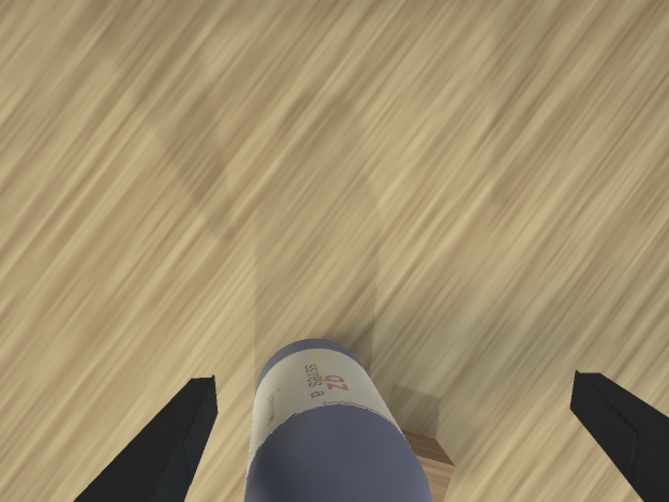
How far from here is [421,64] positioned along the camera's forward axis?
7.35 inches

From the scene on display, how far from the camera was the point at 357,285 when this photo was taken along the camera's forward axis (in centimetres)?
19.0

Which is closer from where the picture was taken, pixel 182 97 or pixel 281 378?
pixel 281 378

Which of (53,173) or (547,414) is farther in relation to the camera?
(547,414)

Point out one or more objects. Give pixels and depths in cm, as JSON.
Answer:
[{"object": "bottle", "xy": [327, 436], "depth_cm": 10.9}]

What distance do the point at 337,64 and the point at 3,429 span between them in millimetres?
190

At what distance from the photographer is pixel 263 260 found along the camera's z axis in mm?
184

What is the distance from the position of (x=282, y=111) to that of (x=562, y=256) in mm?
133

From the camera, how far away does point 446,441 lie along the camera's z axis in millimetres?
200

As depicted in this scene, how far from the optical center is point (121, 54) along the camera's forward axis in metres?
0.172

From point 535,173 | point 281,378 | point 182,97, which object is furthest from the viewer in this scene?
point 535,173

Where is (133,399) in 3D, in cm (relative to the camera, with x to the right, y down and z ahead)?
(-7.9, 5.8, 18.2)

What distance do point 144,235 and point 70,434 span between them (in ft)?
0.271

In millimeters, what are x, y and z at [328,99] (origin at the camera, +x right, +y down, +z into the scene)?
(-2, -60, 183)

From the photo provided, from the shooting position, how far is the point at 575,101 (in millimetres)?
196

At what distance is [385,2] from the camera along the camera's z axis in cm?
18.3

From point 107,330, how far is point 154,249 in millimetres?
36

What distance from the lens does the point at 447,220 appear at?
193 millimetres
